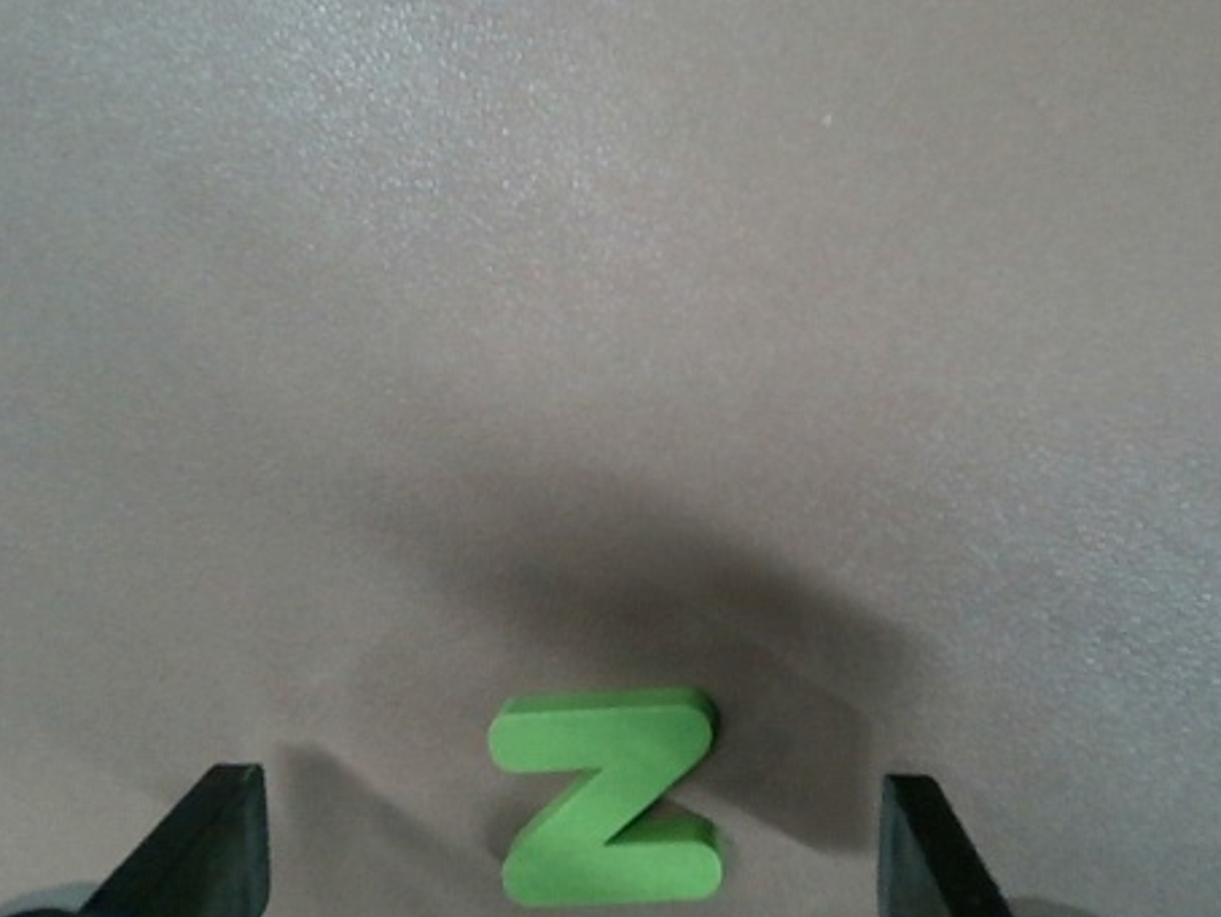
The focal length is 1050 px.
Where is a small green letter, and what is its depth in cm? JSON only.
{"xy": [593, 848], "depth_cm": 14.9}
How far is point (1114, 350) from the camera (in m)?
0.15
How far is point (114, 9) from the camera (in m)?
0.15
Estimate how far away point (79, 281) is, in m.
0.15
